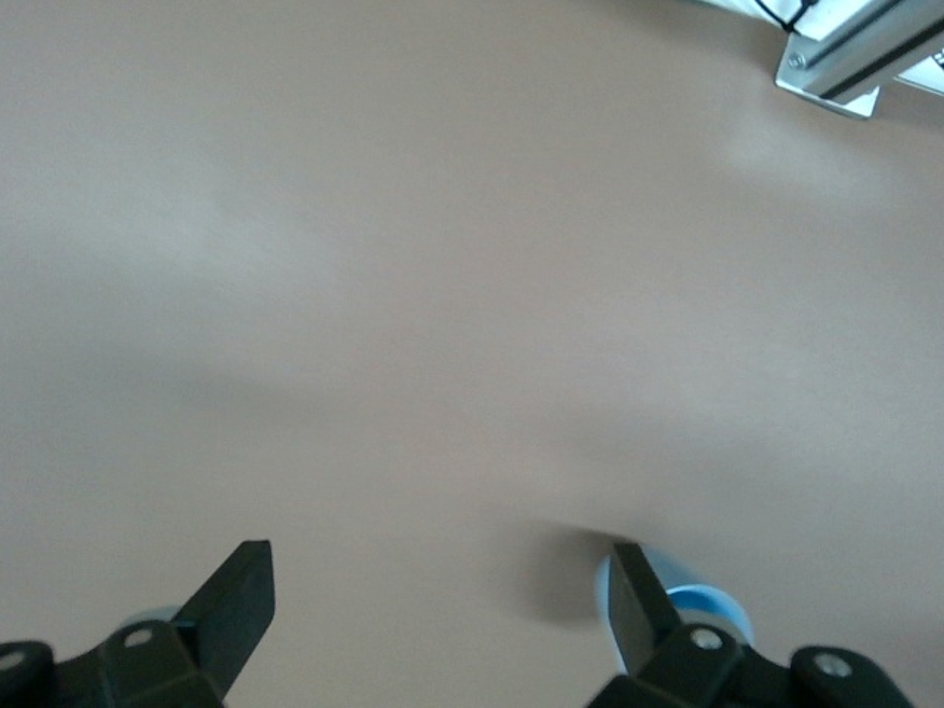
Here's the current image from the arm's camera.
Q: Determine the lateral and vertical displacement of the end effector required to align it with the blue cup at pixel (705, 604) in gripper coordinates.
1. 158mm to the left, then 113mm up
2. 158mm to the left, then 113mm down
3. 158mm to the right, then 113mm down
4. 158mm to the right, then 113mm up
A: 3
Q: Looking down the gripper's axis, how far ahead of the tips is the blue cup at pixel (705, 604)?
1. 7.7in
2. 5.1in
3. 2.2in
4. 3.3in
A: 1
